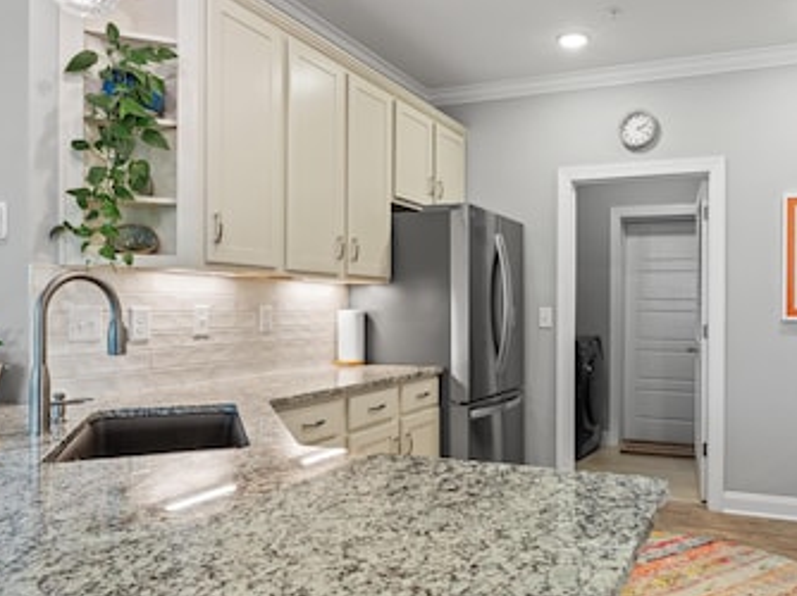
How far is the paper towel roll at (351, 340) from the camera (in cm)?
350.6
